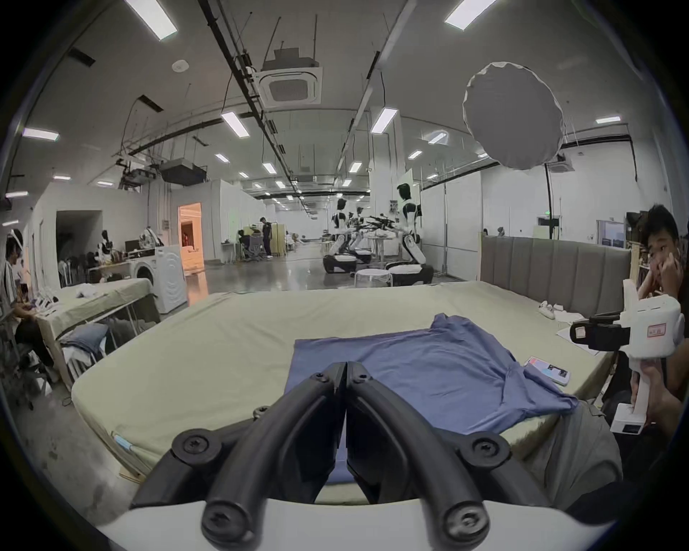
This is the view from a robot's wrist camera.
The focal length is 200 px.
Question: closer one? the point at (x=319, y=301) / the point at (x=443, y=420)
Answer: the point at (x=443, y=420)

Question: depth from camera for the point at (x=475, y=243)
I need it in cm. Round it. Say it as you would aloud.
Answer: two hundred seventy centimetres

Question: Can you tell if the point at (x=208, y=224) is closer to the camera than the point at (x=340, y=258)?
Answer: no

